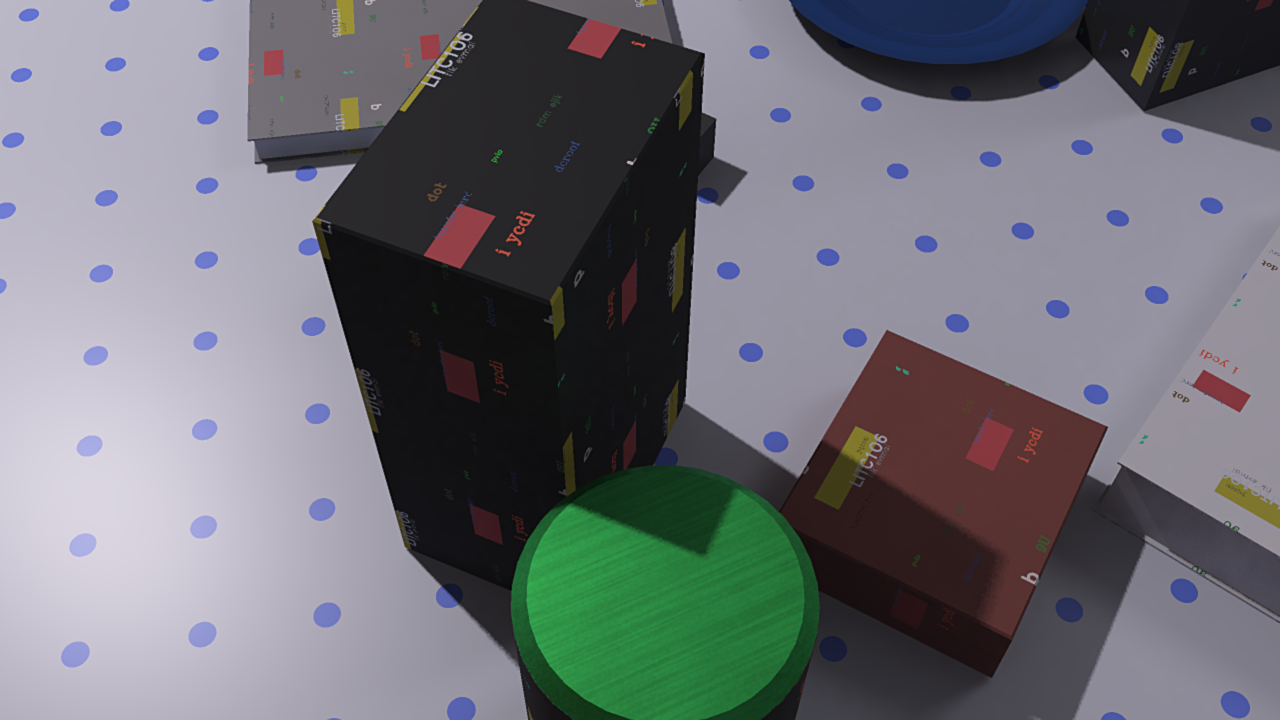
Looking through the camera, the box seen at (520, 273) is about 31.2cm away.
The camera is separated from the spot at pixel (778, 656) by 31.6cm.
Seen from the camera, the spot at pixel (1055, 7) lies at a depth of 59.5cm.
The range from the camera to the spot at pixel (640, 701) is 30.9cm.
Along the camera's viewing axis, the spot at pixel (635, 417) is 42.3cm out.
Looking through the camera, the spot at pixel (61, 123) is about 57.0cm away.
